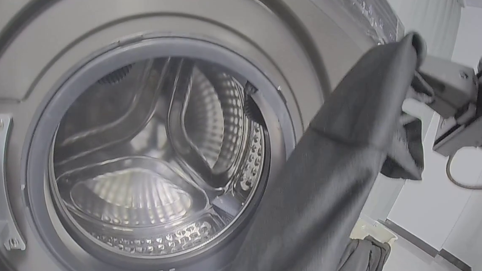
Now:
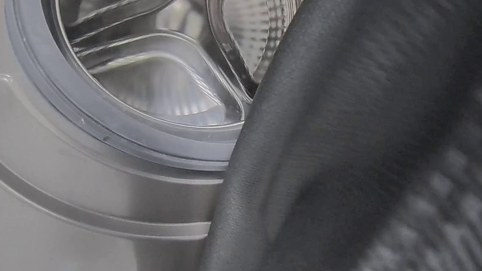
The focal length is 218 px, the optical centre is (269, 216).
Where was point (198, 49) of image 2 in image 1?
[166, 163]
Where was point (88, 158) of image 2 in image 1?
out of view
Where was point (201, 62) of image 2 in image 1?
[170, 171]
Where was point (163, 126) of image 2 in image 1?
[147, 270]
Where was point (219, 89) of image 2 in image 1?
[188, 186]
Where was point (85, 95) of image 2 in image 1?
out of view
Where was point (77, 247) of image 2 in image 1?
out of view
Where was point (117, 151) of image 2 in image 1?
out of view
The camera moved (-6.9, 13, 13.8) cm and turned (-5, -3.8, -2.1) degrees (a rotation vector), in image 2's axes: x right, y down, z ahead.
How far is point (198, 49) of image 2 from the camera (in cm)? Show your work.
Match in image 1: (166, 163)
Lens distortion: too large to triangulate
Depth ≈ 33.4 cm
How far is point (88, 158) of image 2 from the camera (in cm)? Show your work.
Match in image 1: out of view, so can't triangulate
Depth ≈ 12.0 cm
